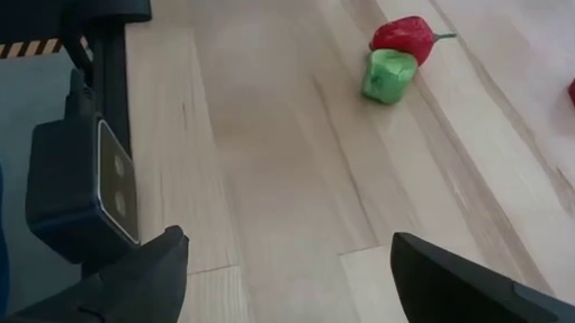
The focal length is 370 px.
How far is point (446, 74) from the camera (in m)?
0.238
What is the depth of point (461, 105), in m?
0.225
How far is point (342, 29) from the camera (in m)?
0.257
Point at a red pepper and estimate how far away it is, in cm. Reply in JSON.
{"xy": [405, 36], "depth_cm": 22.2}
